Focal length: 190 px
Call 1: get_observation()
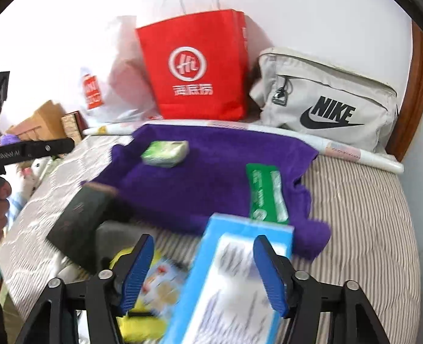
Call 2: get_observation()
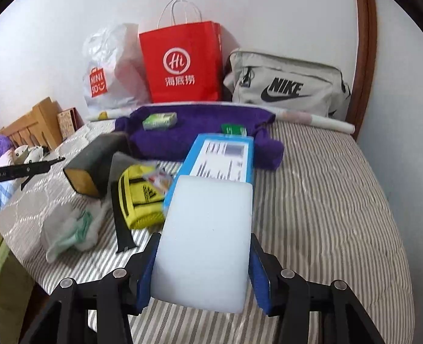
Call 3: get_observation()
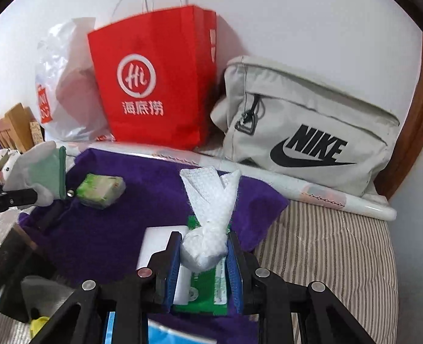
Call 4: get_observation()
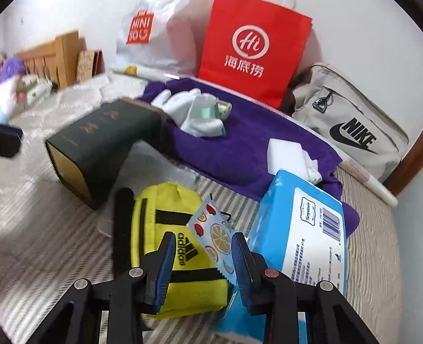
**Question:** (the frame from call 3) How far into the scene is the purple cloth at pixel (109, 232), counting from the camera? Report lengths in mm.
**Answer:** 219 mm.

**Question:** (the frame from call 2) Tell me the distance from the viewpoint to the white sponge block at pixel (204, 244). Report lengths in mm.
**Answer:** 98 mm.

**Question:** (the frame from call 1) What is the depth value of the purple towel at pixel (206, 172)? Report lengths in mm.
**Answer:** 320 mm.

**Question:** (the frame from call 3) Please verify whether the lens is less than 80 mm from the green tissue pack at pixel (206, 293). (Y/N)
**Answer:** N.

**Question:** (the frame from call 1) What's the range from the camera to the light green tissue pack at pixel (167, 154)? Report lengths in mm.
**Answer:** 326 mm.

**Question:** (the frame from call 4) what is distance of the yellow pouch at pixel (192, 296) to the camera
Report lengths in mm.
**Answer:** 102 mm.

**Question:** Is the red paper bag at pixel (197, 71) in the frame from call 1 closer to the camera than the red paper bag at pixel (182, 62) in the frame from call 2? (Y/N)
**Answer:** Y.

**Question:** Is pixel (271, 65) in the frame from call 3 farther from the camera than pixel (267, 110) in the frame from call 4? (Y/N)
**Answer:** N.

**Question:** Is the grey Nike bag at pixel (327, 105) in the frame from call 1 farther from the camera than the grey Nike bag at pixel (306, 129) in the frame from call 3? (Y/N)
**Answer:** Y.

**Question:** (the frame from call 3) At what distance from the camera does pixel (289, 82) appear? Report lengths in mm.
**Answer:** 234 mm.

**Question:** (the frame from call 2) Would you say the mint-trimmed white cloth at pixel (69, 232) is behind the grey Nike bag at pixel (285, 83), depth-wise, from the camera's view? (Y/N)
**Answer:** N.

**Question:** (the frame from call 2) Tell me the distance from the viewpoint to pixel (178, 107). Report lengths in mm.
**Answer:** 487 mm.

